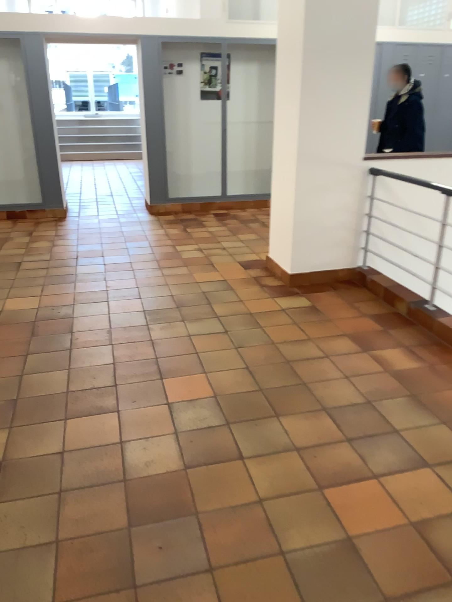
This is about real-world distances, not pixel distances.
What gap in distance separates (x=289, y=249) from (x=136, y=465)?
8.08 feet

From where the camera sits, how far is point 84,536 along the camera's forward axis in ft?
5.88

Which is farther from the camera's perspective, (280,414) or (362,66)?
(362,66)

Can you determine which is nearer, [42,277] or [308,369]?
[308,369]

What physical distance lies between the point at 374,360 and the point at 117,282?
2.24m

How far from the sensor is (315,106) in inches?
146

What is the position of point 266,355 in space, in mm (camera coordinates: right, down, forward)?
(252, 373, 3062)

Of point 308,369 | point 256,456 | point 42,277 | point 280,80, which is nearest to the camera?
point 256,456

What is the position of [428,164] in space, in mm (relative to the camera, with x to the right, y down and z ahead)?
(1673, -1069, 4102)

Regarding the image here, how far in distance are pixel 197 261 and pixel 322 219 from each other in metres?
1.29

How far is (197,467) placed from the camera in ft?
6.99

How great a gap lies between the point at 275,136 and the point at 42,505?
326 centimetres

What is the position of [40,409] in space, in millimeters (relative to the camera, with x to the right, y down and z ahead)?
(-935, 581, 2520)

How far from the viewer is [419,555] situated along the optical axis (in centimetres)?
172

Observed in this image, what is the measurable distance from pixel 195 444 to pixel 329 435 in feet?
2.06

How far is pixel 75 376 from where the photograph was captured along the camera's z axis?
111 inches

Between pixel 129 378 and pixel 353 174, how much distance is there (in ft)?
7.95

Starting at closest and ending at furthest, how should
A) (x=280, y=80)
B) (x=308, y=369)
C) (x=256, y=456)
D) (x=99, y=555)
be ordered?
(x=99, y=555) < (x=256, y=456) < (x=308, y=369) < (x=280, y=80)

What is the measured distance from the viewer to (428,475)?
6.82 feet

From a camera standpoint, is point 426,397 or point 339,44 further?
point 339,44

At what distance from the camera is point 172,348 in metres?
3.14

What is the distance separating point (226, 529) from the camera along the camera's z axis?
1820 millimetres

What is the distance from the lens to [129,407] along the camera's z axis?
8.36 ft
